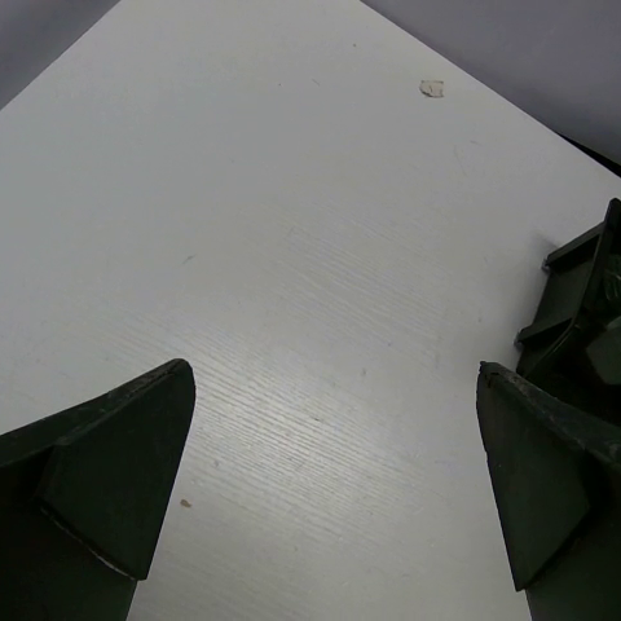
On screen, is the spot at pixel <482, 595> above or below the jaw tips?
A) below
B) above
A) below
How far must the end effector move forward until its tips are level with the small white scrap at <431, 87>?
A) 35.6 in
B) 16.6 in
B) 16.6 in
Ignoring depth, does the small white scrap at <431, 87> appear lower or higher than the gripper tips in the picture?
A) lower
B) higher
B) higher
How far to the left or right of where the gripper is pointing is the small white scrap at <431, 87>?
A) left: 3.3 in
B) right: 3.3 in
B) right: 3.3 in
